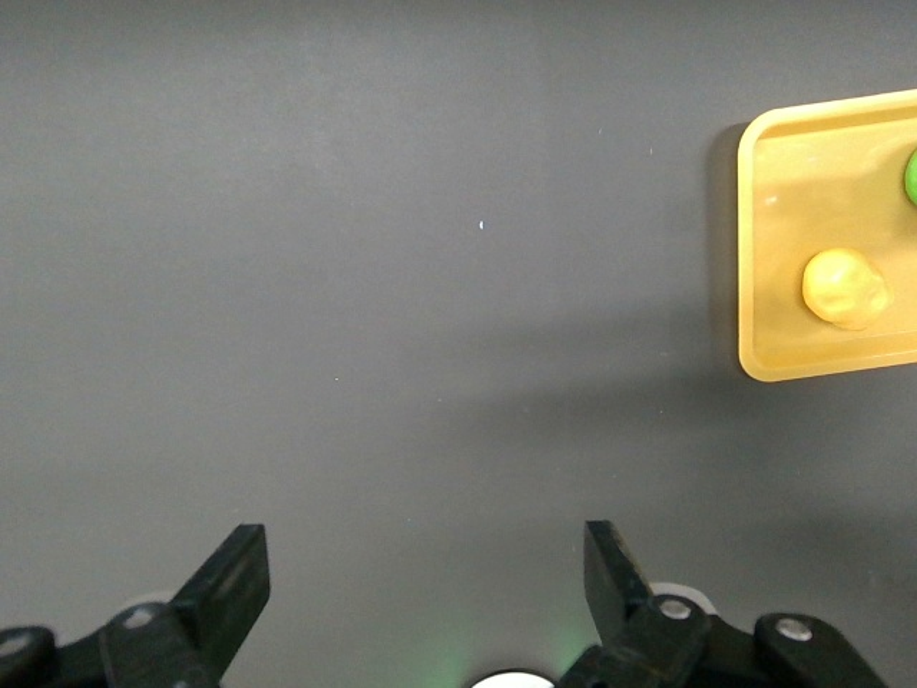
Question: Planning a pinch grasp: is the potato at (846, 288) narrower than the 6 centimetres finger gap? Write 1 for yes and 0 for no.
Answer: 0

